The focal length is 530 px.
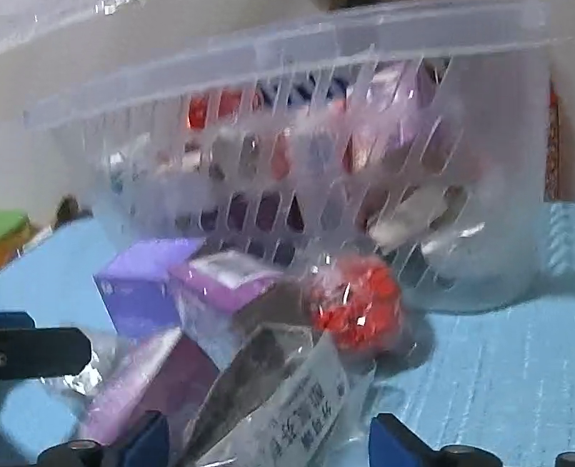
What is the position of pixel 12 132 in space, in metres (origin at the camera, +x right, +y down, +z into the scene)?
(-0.580, -0.230, 1.015)

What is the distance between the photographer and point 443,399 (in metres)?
0.179

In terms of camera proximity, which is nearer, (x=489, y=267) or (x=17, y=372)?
(x=17, y=372)

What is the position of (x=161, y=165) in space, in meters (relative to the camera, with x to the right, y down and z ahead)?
(-0.061, -0.034, 0.251)

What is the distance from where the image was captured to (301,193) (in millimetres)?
227

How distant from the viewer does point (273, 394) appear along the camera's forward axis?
0.135m

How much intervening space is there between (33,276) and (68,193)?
2.403 ft

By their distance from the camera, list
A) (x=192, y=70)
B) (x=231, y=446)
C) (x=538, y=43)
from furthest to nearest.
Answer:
1. (x=192, y=70)
2. (x=538, y=43)
3. (x=231, y=446)

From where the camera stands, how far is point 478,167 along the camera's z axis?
0.189 metres

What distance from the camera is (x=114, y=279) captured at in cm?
25.0

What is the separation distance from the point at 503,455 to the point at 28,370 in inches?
6.43

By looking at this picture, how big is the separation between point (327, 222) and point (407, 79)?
2.98 inches

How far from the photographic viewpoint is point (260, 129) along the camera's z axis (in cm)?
21.6

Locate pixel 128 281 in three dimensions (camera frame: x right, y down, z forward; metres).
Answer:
(-0.075, 0.022, 0.245)

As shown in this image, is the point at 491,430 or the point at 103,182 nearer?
the point at 491,430

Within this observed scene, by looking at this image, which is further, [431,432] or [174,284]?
[174,284]

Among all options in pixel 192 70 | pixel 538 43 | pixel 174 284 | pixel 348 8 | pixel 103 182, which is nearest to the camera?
pixel 538 43

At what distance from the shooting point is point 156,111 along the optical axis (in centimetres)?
22.9

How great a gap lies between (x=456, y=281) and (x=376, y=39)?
0.107 meters

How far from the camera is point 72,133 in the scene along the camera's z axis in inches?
10.27

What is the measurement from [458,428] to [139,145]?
18.8cm

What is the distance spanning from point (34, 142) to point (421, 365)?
1.036 metres

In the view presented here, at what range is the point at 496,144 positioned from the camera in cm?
18.3
